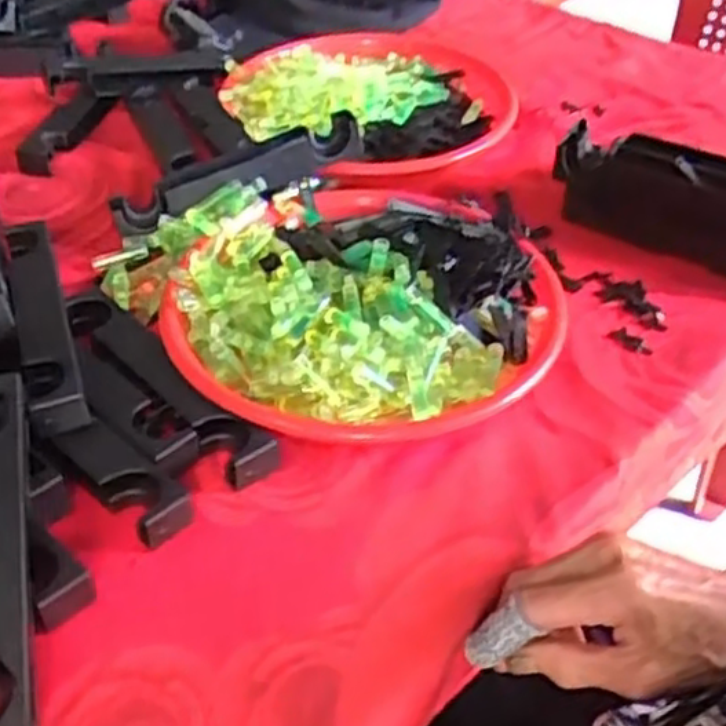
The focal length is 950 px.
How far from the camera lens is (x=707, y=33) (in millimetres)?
1341

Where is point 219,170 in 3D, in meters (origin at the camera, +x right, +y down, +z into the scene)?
(-0.109, -0.146, 0.720)

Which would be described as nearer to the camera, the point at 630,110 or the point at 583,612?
the point at 583,612

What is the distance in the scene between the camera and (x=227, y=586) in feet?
1.585

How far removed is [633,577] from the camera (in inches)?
16.78

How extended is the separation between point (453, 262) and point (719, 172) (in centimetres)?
23.6

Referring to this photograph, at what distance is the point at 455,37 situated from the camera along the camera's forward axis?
1065 mm

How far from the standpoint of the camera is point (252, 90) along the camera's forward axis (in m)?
0.866

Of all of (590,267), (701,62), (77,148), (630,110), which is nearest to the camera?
(590,267)

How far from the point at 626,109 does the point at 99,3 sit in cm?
57.8

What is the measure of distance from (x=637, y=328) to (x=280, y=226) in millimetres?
265

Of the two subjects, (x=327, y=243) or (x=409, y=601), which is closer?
(x=409, y=601)

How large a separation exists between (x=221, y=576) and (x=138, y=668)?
6.5 centimetres

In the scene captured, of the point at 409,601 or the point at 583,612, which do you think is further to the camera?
the point at 409,601

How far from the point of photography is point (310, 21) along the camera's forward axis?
100.3 cm

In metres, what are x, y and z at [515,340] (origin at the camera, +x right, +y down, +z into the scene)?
(0.097, -0.014, 0.614)

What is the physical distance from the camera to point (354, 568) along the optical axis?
0.493m

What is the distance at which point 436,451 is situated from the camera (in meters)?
0.553

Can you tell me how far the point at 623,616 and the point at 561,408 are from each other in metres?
0.183

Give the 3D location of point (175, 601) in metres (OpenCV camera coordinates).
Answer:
(-0.096, 0.122, 0.474)

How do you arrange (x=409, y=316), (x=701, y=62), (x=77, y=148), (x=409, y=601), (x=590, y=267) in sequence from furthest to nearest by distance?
(x=701, y=62) → (x=77, y=148) → (x=590, y=267) → (x=409, y=316) → (x=409, y=601)

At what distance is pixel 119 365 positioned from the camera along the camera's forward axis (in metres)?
0.573

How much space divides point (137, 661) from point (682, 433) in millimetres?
373
